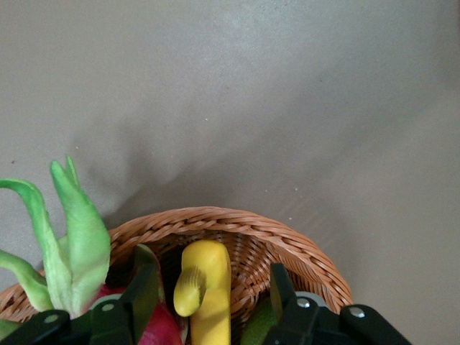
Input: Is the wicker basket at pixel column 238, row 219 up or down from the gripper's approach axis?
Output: up
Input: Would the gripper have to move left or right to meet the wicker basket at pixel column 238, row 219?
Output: right
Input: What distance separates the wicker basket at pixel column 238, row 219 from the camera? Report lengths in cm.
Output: 18.9 cm
